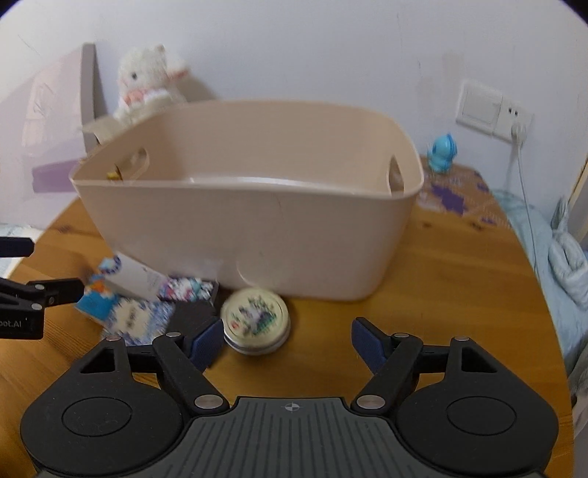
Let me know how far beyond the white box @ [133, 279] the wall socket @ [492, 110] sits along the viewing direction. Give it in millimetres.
142 mm
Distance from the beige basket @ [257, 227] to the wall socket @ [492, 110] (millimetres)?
503 mm
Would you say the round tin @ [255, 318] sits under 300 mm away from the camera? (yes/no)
yes
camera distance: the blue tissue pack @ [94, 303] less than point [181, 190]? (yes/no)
no
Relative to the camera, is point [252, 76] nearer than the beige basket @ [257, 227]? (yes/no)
no
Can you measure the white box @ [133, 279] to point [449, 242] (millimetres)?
340 mm
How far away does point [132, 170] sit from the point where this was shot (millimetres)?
274 mm
